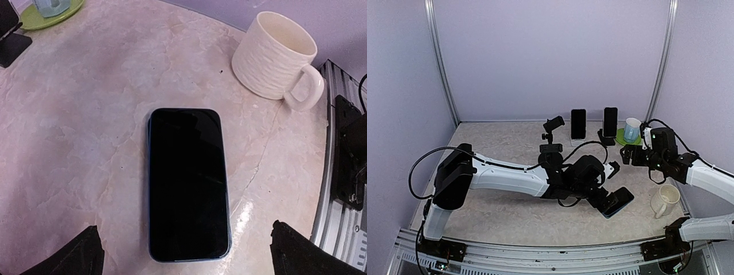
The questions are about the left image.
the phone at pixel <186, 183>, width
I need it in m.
Around 0.073 m across.
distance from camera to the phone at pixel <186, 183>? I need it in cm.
About 18.2 cm from the camera.
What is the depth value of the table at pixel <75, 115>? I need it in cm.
21.0 cm or so.
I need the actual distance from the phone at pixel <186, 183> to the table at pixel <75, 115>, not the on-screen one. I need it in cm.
Just about 14.7 cm.
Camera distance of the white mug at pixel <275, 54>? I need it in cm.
Depth: 19.8 cm.
